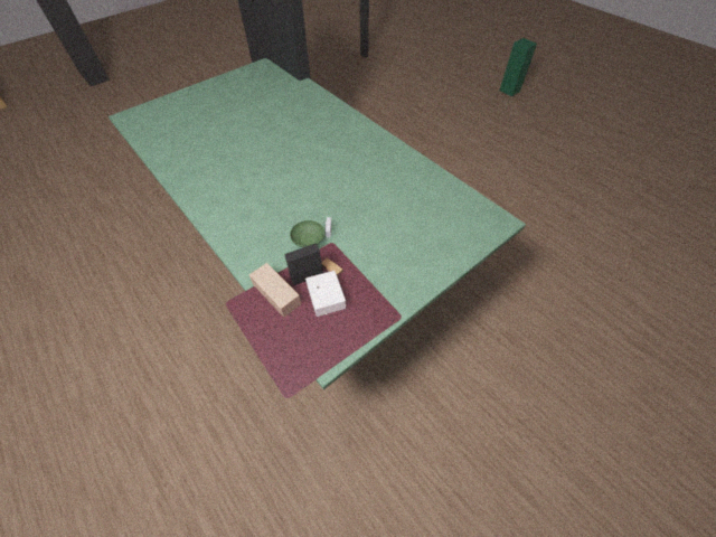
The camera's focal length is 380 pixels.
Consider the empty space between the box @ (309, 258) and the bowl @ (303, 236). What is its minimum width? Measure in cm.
7
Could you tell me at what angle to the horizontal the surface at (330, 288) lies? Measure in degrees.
0
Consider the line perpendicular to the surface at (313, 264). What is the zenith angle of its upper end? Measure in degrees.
90
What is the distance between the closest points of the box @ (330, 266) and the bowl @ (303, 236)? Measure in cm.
6
